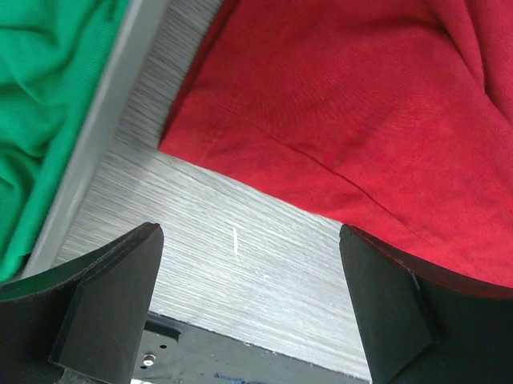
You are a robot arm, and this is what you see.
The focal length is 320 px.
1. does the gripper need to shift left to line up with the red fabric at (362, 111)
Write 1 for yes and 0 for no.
0
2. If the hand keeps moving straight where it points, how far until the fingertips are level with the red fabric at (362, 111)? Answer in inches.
About 2.2in.
